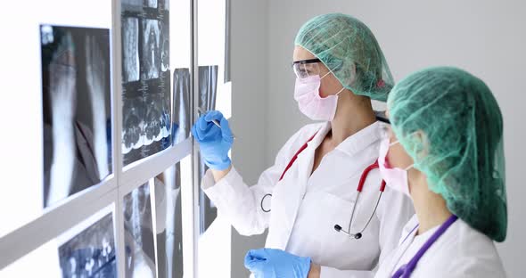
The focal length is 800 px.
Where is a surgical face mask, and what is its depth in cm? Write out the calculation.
Location: (391, 173)
Opposite edges: (382, 141), (409, 197)
Size in pixels = √((409 - 382)² + (197 - 141)²) = 62 px
True size ≈ 12.6 cm
Distance = focal length × true size / size in pixels = 800 × 12.6 / 62 = 162.6 cm
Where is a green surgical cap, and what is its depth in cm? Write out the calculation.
Location: (455, 143)
Opposite edges: (421, 70), (503, 240)
Size in pixels = √((503 - 421)² + (240 - 70)²) = 189 px
True size ≈ 35.1 cm
Distance = focal length × true size / size in pixels = 800 × 35.1 / 189 = 148.6 cm
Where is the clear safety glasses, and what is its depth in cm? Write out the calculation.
Location: (307, 68)
Opposite edges: (292, 69), (319, 66)
Size in pixels = √((319 - 292)² + (69 - 66)²) = 27 px
True size ≈ 6.8 cm
Distance = focal length × true size / size in pixels = 800 × 6.8 / 27 = 201.5 cm
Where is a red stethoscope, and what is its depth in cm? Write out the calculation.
Location: (357, 198)
Opposite edges: (285, 167), (377, 208)
Size in pixels = √((377 - 285)² + (208 - 167)²) = 101 px
True size ≈ 23.7 cm
Distance = focal length × true size / size in pixels = 800 × 23.7 / 101 = 187.7 cm
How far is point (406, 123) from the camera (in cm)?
152.2
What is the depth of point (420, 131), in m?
1.512
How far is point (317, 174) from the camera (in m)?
2.019
